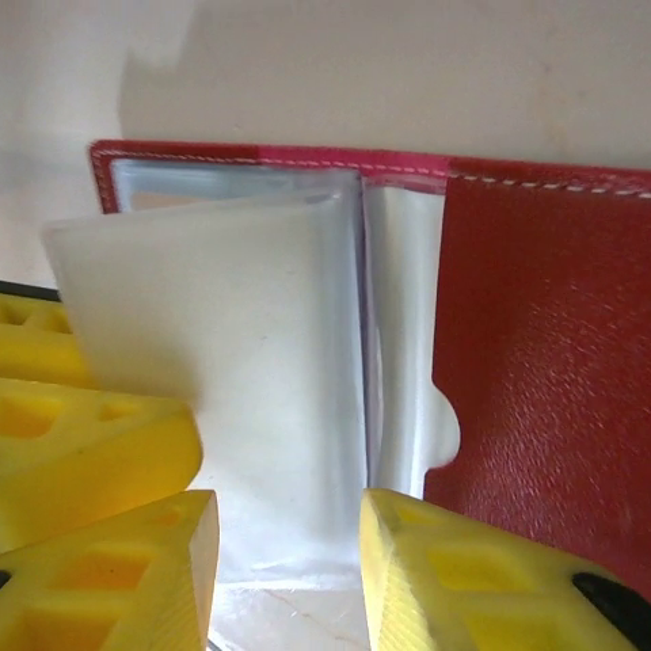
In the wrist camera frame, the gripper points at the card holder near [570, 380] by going up.
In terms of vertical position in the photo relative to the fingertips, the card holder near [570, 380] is further up.
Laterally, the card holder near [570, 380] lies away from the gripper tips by 4.3 cm right.
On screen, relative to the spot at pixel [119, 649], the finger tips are higher.
